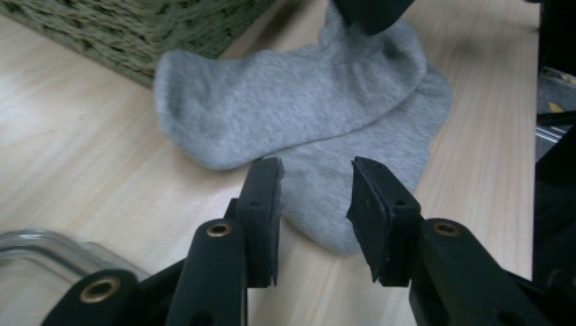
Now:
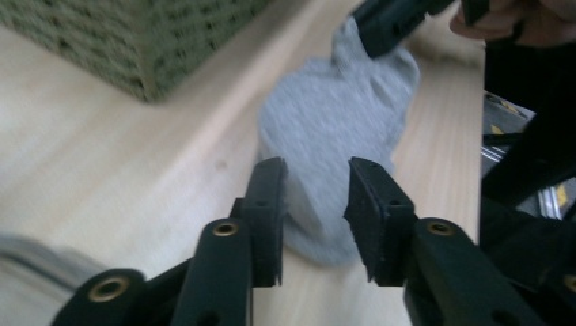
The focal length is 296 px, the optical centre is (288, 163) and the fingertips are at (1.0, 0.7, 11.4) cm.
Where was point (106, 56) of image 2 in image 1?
[125, 52]
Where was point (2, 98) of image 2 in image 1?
[36, 100]
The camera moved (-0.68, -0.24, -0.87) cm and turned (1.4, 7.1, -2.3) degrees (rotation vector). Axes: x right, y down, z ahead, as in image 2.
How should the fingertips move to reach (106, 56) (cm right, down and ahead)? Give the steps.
Match in image 1: (125, 52)
Lens distortion: small
Corrected for the turn = (125, 52) rotated by (-1.4, -7.1, 2.3) degrees = (80, 44)
Disparity in x = 80 - 106 = -26 px
Pixels from centre = 80 - 288 = -208 px
Depth = (focal length × move right - pixels from centre × move ahead) / disparity = (296 × (-0.68) - (-208) × (-0.87)) / (-26) = (-201.28 - 180.96) / (-26) = -382.24 / (-26) = 14.7 cm
Right of the camera = (x - centre x) × depth / focal length = (106 - 288) × 14.7 / 296 = -9.0 cm
Down from the camera = (y - centre y) × depth / focal length = (56 - 163) × 14.7 / 296 = -5.3 cm
Offset = (right, down, depth) - fingertips = (-9.0, -5.3, 14.7) - (1.0, 0.7, 11.4) = (-10.0, -6.0, 3.3) cm
Between the fingers? no
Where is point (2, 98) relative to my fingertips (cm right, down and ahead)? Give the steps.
Match in image 1: (36, 100)
Lens distortion: small
Corrected for the turn = (36, 100) rotated by (-1.4, -7.1, 2.3) degrees = (-30, 88)
Disparity in x = -30 - 2 = -32 px
Pixels from centre = -30 - 288 = -318 px
Depth = (focal length × move right - pixels from centre × move ahead) / disparity = (296 × (-0.68) - (-318) × (-0.87)) / (-32) = (-201.28 - 276.66) / (-32) = -477.94 / (-32) = 14.9 cm
Right of the camera ≈ -14.6 cm
Down from the camera ≈ -3.3 cm
Offset = (right, down, depth) - fingertips = (-14.6, -3.3, 14.9) - (1.0, 0.7, 11.4) = (-15.6, -4.0, 3.5) cm
Between the fingers? no
